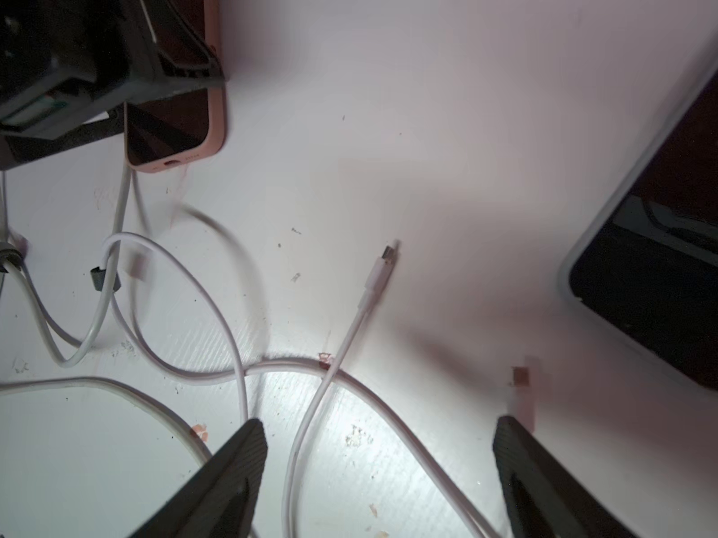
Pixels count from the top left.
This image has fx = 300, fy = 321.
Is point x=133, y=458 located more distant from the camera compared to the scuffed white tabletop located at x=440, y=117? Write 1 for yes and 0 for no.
1
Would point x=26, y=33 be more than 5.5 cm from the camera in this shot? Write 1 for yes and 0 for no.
1
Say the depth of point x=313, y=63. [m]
roughly 0.179 m
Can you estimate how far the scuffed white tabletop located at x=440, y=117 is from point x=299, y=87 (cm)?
roughly 8.7 cm
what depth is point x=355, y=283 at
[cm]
roughly 16.4 cm
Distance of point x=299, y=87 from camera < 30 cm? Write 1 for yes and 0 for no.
1
